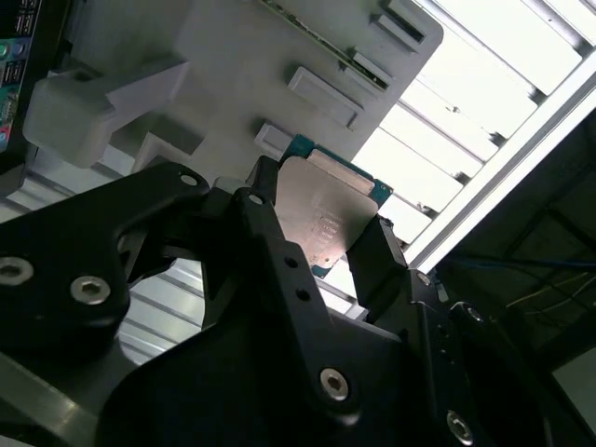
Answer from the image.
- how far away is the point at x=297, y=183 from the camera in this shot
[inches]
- approximately 5.5 in
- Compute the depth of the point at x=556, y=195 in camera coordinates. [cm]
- approximately 117.4 cm
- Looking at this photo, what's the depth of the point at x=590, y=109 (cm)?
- approximately 27.8 cm
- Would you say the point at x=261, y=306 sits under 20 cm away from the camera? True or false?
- true
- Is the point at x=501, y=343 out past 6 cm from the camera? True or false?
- true
